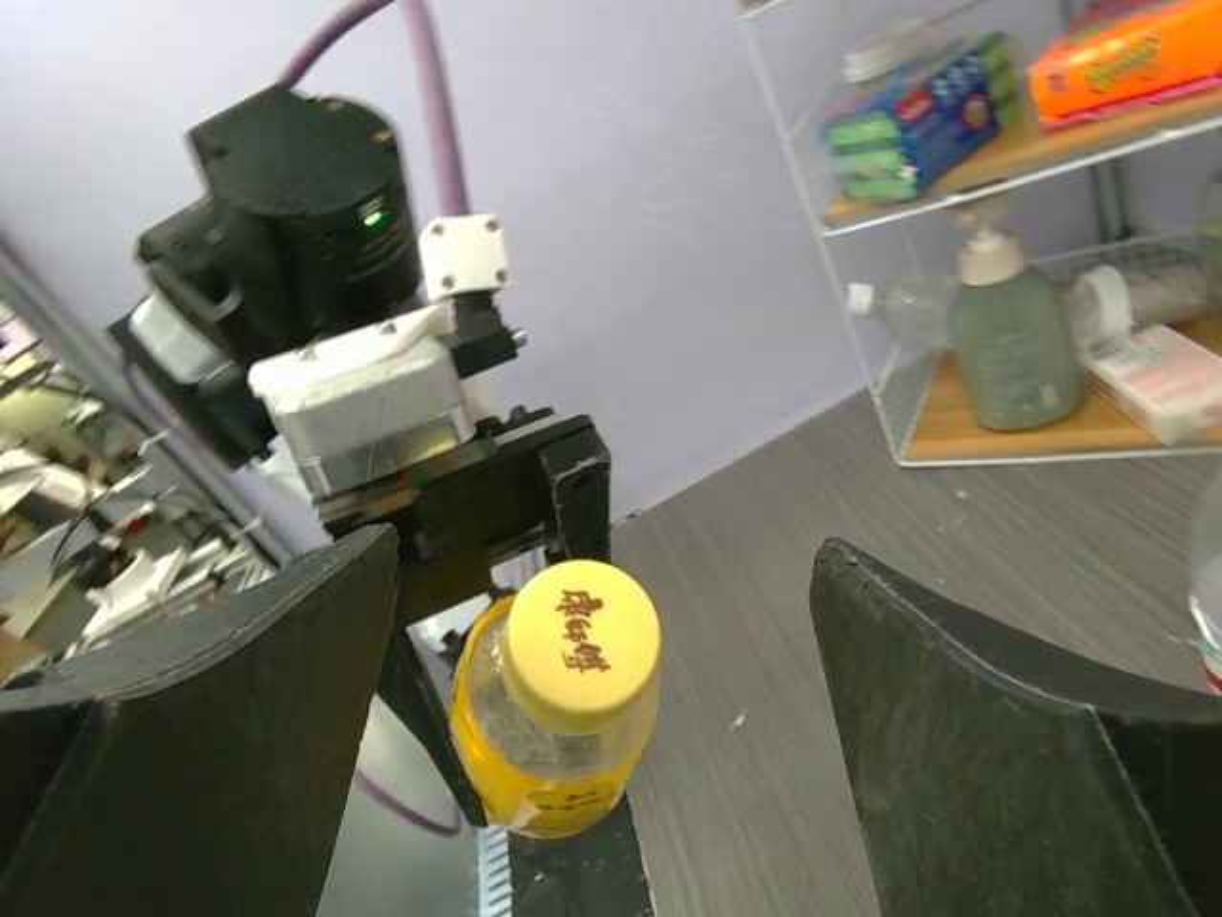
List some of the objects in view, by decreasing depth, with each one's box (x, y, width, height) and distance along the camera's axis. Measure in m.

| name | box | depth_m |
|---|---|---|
| storage shelf | [903, 319, 319, 145] | 0.681 |
| clear plastic bottle | [846, 275, 113, 75] | 0.663 |
| clear plastic bottle | [1067, 258, 140, 92] | 0.620 |
| green soap dispenser bottle | [949, 197, 136, 235] | 0.593 |
| blue and green box | [823, 32, 199, 171] | 0.505 |
| storage shelf | [823, 90, 399, 147] | 0.490 |
| orange package | [1029, 0, 193, 128] | 0.458 |

